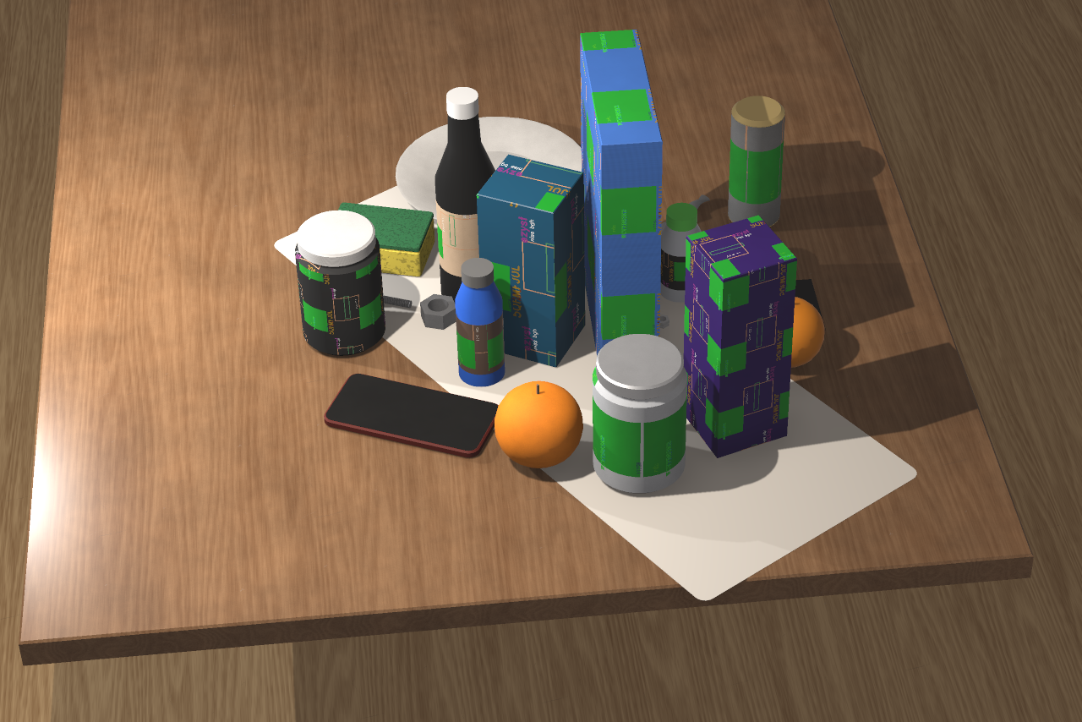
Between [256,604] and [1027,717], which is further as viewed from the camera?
[1027,717]

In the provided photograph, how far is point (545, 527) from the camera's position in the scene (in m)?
2.230

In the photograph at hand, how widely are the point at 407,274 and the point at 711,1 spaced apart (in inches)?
24.13

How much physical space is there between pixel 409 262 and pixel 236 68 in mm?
443

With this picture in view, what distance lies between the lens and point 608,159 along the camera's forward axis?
2.207 m

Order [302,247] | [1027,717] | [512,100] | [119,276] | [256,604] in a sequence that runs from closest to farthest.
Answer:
1. [256,604]
2. [302,247]
3. [119,276]
4. [512,100]
5. [1027,717]

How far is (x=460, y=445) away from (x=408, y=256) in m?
0.273

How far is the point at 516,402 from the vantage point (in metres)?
2.254

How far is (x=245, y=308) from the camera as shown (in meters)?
2.482

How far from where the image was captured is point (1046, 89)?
4154 mm

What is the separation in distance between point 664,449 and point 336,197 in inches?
22.40

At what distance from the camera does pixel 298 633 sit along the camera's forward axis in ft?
7.085

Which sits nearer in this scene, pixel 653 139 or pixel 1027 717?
pixel 653 139

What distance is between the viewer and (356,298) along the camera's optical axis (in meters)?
2.374

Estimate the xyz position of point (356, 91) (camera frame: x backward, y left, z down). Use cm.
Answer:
(-277.8, 20.4, -29.7)

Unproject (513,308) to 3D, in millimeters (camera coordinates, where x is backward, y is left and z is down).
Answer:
(-2377, 26, -50)

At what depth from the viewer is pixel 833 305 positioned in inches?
97.15
